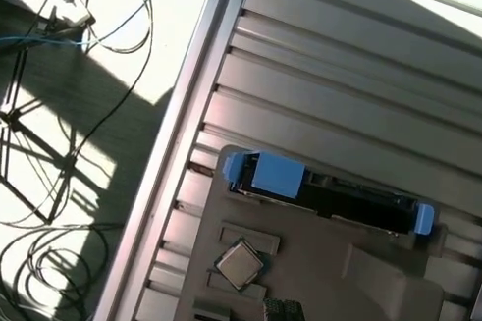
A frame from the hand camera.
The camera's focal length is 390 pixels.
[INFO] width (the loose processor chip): 0.037 m
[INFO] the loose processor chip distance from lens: 0.353 m
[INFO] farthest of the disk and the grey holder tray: the grey holder tray
